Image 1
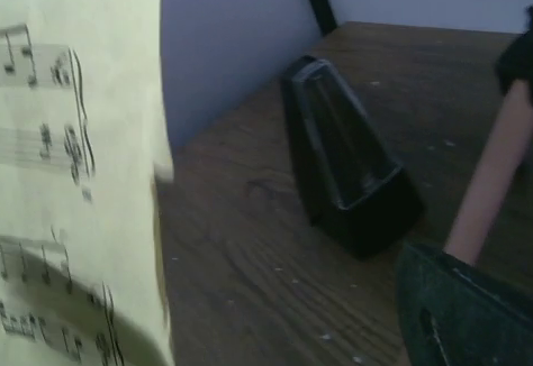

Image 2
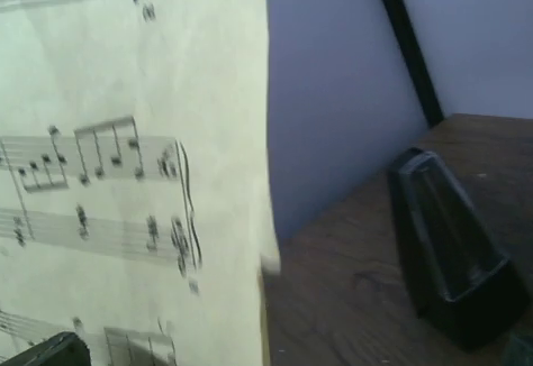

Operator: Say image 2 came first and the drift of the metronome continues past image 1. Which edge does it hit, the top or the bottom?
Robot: the top
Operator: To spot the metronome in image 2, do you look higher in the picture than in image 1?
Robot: no
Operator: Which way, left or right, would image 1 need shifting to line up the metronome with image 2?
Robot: right
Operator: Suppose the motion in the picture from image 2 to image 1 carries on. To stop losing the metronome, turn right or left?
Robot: left
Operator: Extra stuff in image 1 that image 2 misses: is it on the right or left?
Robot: right
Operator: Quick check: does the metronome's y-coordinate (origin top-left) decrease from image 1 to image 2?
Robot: no
